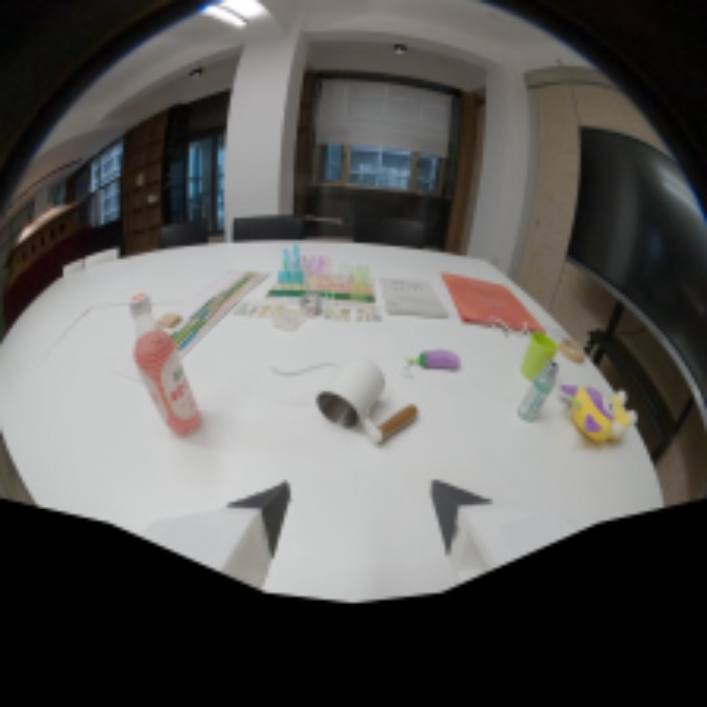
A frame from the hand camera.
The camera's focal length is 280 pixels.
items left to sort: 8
<question>Checking: how far is the white tea pot @ (355, 392) from my camera right now? (Unit: centimetres)</question>
<answer>37.2 cm</answer>
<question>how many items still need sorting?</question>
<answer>8 items</answer>
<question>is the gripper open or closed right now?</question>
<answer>The gripper is open.</answer>
<question>Tell me the distance from the camera to the large white desk @ (190, 475). (Unit: centimetres)</question>
<answer>30.3 cm</answer>
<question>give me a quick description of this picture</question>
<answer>A fisheye view of a white table in a room with a screen on the right, with a bottle of pink drink, a white pot-like container with a brown handle lying on its side, a purple eggplant-shaped item, a green cup and other small items on it.</answer>
